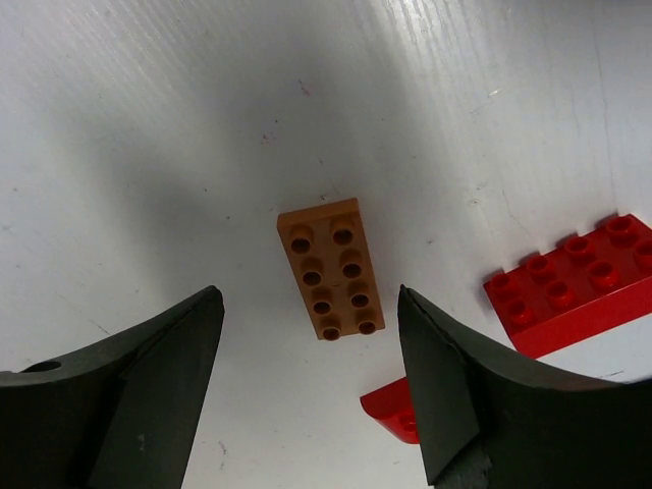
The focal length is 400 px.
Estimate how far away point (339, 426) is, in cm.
24.0
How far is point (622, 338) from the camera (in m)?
0.198
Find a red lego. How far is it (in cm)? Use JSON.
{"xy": [587, 287], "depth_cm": 14.6}
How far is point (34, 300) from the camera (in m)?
0.180
